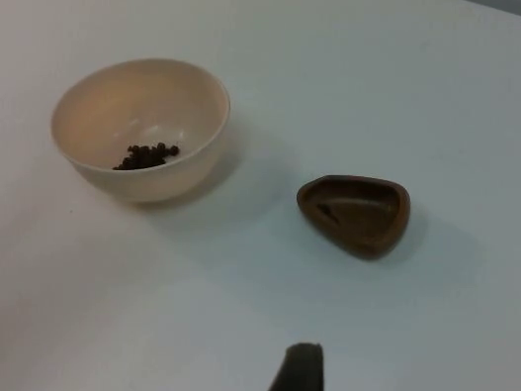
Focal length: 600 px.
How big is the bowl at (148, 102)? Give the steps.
True size ~ 13.9 cm
Edge pixels: (51, 130), (223, 130)
Apparent size = 223 - 51 = 172 px
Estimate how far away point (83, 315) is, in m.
0.452
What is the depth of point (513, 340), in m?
0.430
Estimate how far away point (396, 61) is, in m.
0.656
